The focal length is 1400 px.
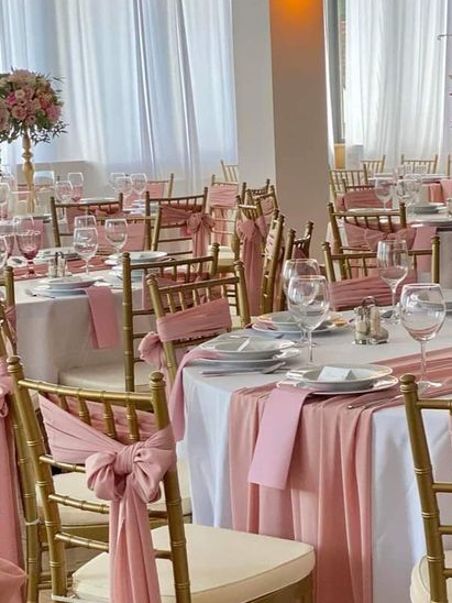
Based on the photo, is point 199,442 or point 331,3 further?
point 331,3

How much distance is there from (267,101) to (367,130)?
15.8 ft

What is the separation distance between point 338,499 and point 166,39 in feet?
39.3

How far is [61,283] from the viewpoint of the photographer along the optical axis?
548 cm

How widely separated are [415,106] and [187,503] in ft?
35.3

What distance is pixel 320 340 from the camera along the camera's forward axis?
12.9ft

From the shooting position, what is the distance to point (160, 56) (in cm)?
1454

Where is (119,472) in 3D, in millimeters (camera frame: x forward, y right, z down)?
(2777, -211, 339)

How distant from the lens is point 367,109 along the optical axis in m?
15.3

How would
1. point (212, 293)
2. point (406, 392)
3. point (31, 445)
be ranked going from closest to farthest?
point (406, 392)
point (31, 445)
point (212, 293)

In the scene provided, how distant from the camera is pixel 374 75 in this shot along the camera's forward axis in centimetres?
1517

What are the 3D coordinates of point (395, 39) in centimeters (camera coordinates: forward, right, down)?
(1491, 180, -279)

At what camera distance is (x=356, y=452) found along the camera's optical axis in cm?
299

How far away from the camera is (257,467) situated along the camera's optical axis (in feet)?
10.3

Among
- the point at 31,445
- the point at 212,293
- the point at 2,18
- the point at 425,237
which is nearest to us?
the point at 31,445

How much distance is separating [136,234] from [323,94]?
10.5 ft

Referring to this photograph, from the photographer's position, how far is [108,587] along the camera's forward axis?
2939 mm

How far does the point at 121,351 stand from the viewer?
5592mm

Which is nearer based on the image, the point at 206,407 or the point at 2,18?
the point at 206,407

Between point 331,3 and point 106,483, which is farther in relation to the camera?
point 331,3

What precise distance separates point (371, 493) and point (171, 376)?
1.18 meters

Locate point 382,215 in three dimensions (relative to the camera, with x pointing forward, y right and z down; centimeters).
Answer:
(768, 86, -47)

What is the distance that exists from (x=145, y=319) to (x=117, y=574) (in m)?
2.93
